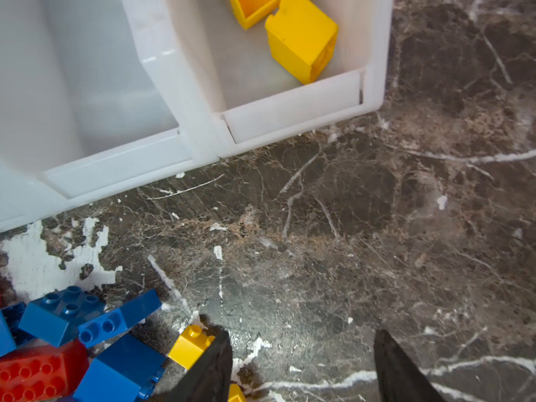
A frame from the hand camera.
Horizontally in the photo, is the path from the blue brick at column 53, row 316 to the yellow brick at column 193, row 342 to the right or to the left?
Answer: right
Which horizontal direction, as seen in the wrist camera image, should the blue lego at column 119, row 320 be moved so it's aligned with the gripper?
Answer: right
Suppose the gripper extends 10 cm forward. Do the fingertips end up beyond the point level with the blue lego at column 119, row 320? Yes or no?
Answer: yes
